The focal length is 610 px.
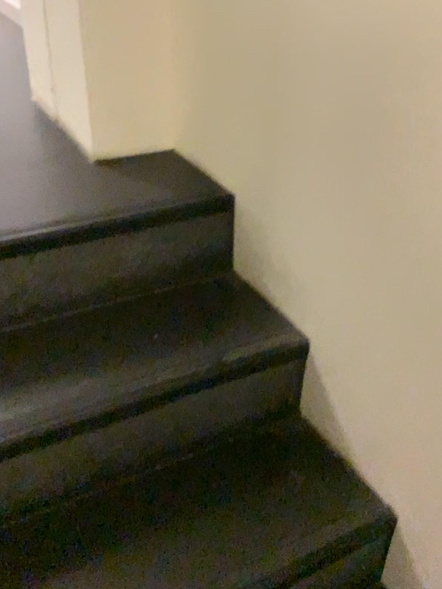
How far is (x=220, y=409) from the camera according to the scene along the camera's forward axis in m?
1.05

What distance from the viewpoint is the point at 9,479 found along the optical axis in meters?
0.91

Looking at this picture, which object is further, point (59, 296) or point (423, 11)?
point (59, 296)

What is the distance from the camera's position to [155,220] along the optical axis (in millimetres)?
1123

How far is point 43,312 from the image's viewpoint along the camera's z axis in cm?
109

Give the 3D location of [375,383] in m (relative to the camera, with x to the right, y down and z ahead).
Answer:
(0.23, 0.13, 0.91)

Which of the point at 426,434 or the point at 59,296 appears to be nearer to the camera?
the point at 426,434

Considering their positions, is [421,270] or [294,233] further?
[294,233]

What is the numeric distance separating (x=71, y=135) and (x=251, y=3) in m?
0.63

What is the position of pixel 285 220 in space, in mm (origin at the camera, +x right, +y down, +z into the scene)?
(111, -128, 1034)

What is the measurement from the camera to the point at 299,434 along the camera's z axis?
43.5 inches

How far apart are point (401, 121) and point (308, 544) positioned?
24.5 inches

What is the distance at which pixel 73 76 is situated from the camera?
132cm

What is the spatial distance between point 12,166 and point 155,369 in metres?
0.63

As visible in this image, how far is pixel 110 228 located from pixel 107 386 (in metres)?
0.30

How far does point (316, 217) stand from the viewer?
0.93 metres

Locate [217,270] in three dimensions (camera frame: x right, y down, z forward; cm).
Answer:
(-1, -5, 123)

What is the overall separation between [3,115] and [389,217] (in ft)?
4.03

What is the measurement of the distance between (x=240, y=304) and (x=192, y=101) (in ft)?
1.39

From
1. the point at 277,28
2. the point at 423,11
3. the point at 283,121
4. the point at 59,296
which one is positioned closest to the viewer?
the point at 423,11

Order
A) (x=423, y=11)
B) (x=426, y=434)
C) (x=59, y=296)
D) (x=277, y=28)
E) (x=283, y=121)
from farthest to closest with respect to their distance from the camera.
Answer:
1. (x=59, y=296)
2. (x=283, y=121)
3. (x=277, y=28)
4. (x=426, y=434)
5. (x=423, y=11)

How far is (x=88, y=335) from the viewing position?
107 cm

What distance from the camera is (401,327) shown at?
2.69 feet
